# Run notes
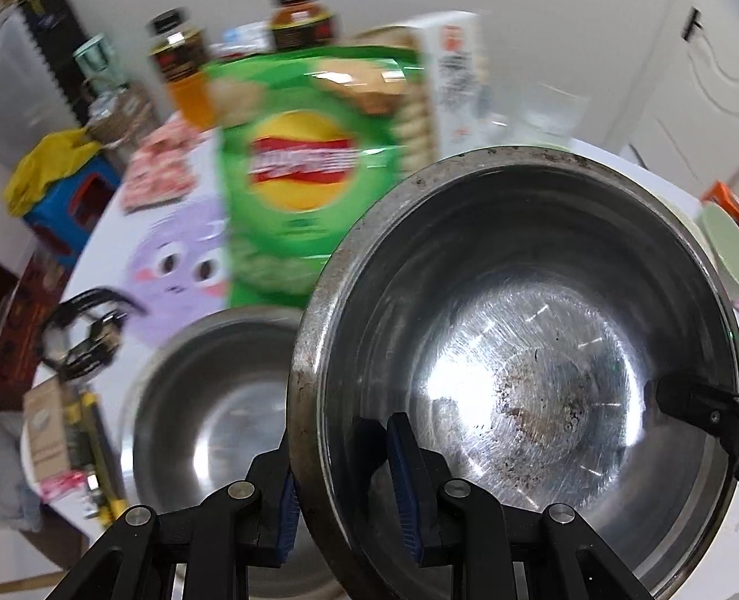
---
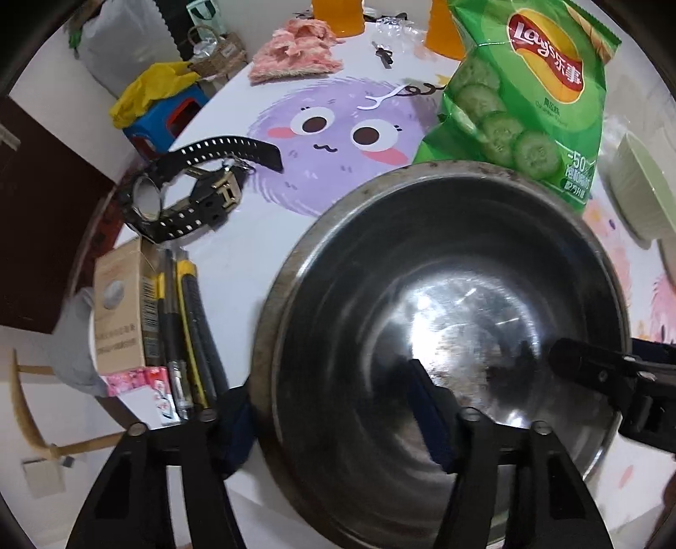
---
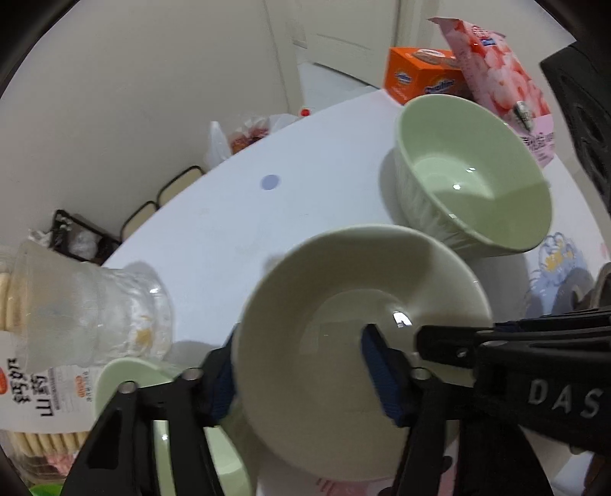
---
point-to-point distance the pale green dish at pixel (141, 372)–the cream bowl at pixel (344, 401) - 4.6 in.
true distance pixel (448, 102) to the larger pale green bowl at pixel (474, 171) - 2.6 in.
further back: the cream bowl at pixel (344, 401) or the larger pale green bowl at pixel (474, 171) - The larger pale green bowl.
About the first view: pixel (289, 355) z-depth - 8.0 in.
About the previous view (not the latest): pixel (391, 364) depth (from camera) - 5.0 in.
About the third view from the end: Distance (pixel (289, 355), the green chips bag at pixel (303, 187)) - 3.9 in.
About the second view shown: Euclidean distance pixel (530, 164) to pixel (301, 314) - 5.4 in.
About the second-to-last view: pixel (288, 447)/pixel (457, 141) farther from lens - Pixel (457, 141).
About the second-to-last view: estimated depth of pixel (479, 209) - 4.0 in.
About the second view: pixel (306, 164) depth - 6.4 in.
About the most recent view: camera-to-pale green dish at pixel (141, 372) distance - 3.8 in.
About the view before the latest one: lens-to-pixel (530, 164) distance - 3.7 in.
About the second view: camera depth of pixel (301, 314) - 3.7 in.
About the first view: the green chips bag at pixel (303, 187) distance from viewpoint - 7.5 in.
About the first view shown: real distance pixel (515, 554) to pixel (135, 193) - 16.3 in.
